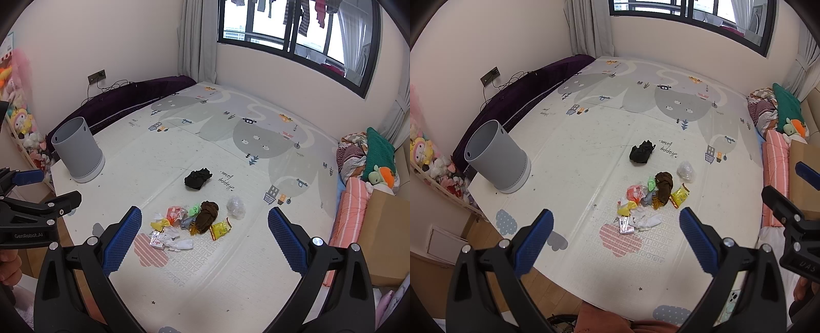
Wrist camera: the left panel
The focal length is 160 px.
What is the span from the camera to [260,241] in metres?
0.529

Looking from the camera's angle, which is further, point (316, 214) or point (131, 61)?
point (131, 61)

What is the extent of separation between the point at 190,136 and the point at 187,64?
1091 millimetres

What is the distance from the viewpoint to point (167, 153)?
32.64 inches

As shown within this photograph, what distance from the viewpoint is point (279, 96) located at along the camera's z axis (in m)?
1.237

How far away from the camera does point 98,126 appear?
1.014 meters

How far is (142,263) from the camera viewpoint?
0.464 m

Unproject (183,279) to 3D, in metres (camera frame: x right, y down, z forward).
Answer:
(-0.075, 0.400, 0.436)

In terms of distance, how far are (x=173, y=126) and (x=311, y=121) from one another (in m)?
1.168

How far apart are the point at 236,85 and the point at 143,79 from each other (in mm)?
977

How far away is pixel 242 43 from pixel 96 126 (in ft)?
4.996

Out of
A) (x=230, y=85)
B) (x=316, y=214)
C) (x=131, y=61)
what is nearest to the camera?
(x=316, y=214)

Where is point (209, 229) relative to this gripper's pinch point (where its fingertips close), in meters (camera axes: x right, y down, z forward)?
(0.013, 0.214, 0.439)

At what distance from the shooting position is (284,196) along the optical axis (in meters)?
0.656

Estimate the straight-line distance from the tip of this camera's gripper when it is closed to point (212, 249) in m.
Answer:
0.475

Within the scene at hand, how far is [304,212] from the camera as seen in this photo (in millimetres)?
598

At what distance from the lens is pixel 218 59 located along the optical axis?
140.9 centimetres

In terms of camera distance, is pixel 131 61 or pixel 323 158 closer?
pixel 323 158

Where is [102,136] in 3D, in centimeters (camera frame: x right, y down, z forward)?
(-74.0, -19.9, 94.9)

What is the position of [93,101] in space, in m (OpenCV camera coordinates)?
(-0.953, -0.540, 1.022)

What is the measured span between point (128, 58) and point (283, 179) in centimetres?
159.7

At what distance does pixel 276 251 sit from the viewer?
0.497 m

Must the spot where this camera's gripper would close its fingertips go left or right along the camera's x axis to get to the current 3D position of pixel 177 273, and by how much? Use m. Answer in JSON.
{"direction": "left", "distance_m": 0.098}

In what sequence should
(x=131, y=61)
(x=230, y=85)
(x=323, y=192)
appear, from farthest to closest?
(x=230, y=85) → (x=131, y=61) → (x=323, y=192)

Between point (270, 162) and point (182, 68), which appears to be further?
point (182, 68)

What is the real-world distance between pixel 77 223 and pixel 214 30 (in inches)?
73.05

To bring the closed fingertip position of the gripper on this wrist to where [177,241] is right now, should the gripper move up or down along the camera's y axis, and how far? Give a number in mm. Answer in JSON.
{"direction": "down", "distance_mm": 241}
